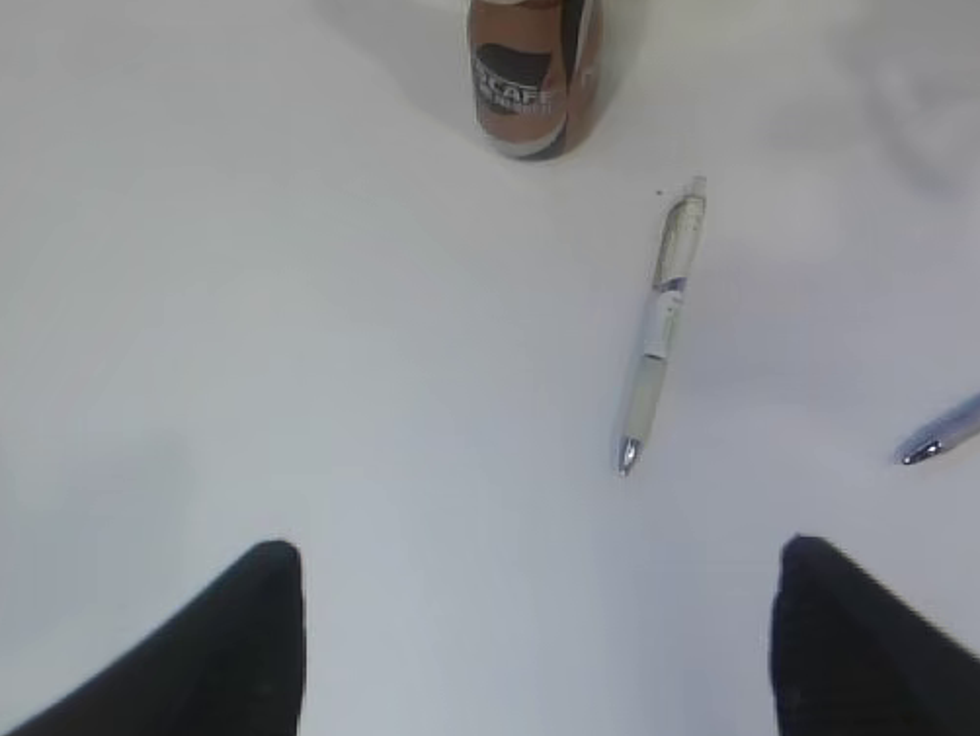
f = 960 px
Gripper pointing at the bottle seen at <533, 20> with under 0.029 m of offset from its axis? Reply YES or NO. NO.
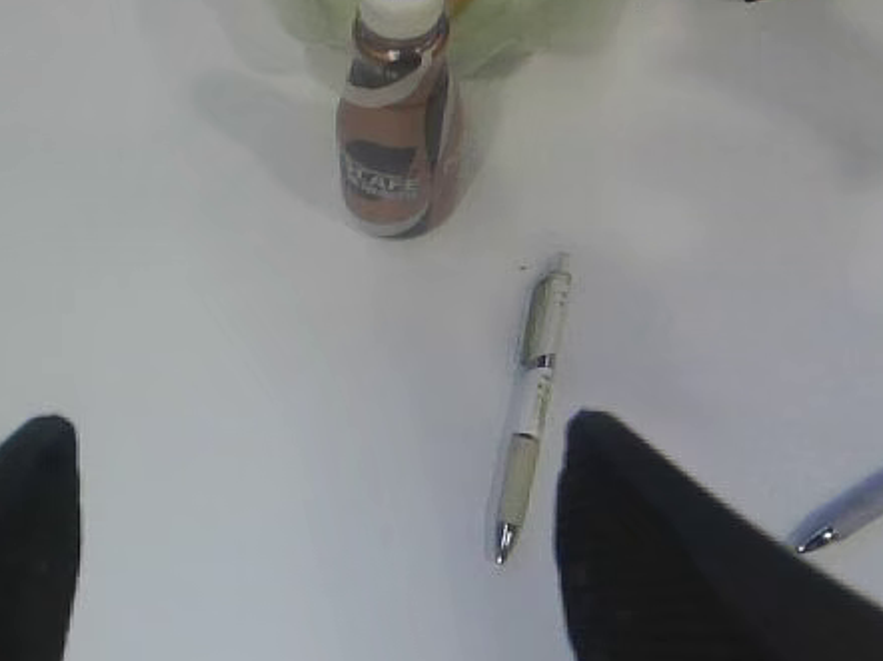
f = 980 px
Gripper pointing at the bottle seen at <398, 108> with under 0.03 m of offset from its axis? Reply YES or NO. NO.
